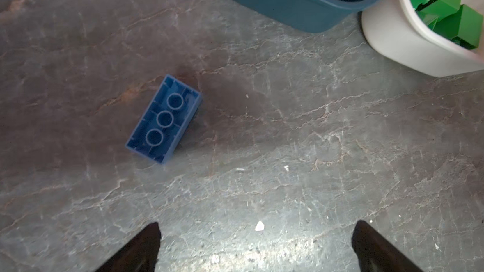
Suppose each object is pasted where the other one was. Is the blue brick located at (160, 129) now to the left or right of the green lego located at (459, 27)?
right

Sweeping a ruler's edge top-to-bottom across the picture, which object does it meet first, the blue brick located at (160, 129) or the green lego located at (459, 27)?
the green lego

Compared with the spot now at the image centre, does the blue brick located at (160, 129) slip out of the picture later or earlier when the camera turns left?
later

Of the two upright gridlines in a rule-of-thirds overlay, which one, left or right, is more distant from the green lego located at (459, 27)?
left

